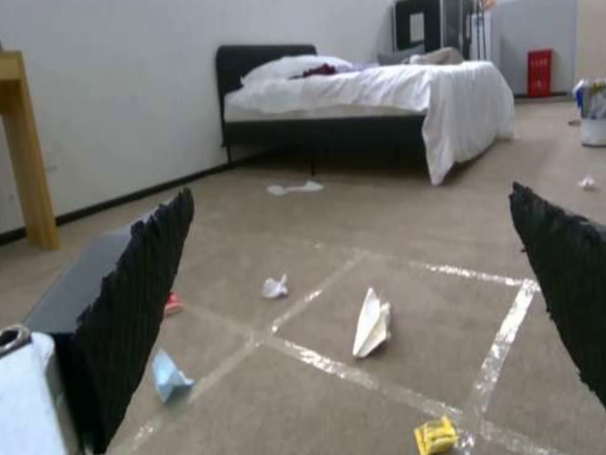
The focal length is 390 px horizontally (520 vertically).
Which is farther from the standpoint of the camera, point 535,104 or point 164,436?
point 535,104

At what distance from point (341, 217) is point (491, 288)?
92.7cm

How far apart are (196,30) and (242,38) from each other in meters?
0.51

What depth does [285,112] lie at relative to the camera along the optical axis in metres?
3.07

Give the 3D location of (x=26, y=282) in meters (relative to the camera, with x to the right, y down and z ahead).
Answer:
(-1.245, 0.184, 1.825)

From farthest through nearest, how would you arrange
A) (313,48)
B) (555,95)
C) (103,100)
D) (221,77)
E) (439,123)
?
(555,95), (313,48), (221,77), (103,100), (439,123)

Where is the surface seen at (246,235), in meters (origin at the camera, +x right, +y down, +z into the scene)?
(-0.282, 0.025, 2.005)

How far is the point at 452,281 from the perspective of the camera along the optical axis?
52.04 inches

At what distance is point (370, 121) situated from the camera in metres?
2.61

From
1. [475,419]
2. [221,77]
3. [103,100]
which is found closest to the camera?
[475,419]

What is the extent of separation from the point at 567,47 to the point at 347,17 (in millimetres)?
3335

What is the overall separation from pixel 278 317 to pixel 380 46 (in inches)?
196.98

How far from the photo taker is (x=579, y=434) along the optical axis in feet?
2.43

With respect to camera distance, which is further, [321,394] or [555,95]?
[555,95]

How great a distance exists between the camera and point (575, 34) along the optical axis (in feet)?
17.36

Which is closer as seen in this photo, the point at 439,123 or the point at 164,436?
the point at 164,436

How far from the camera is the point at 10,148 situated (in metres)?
2.28

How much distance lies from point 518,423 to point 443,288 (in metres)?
0.52

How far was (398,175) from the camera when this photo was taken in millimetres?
2701

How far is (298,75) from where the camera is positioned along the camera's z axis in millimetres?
3298

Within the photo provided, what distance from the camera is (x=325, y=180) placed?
9.254ft

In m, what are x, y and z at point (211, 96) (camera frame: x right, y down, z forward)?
(-0.800, -0.872, 3.438)

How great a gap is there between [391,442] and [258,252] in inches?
42.95
